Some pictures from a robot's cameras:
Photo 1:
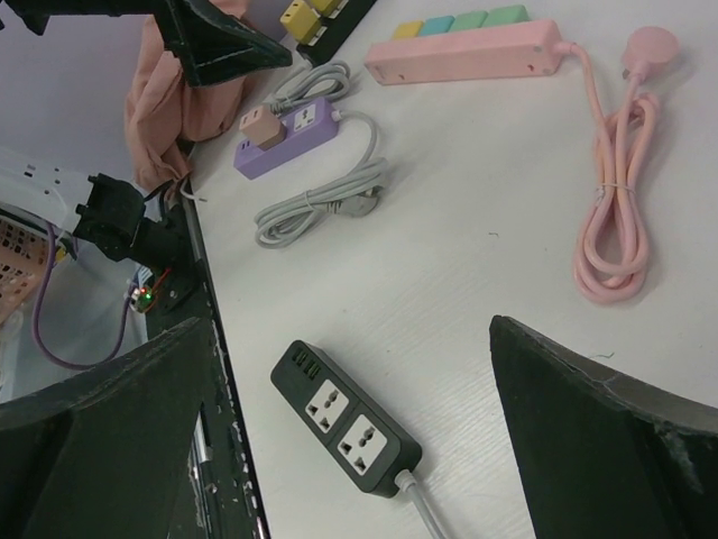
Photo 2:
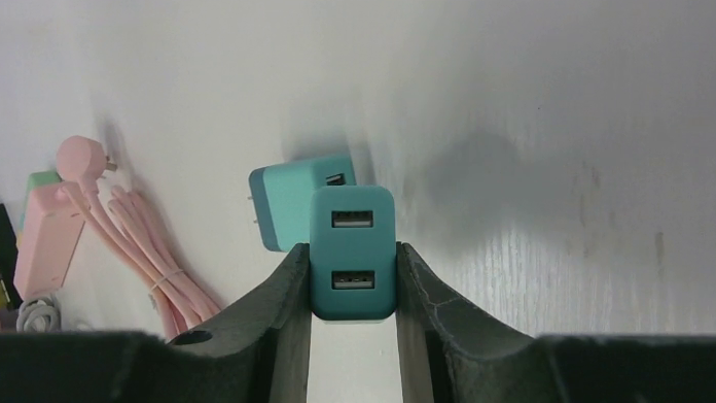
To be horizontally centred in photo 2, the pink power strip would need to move right.
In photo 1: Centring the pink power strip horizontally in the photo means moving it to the left.
